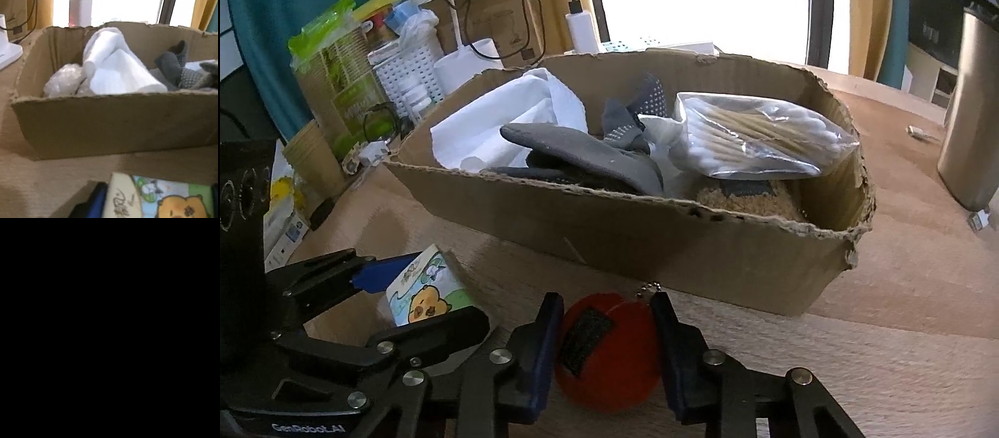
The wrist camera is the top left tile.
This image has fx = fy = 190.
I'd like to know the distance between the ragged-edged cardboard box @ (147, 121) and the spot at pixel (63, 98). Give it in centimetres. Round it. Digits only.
5

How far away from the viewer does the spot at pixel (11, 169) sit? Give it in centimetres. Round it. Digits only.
14

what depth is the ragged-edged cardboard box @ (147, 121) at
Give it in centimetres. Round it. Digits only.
12

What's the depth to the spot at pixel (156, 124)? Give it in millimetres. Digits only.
120

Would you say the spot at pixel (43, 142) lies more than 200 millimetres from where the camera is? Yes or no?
No.

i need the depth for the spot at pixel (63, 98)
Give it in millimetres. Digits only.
96

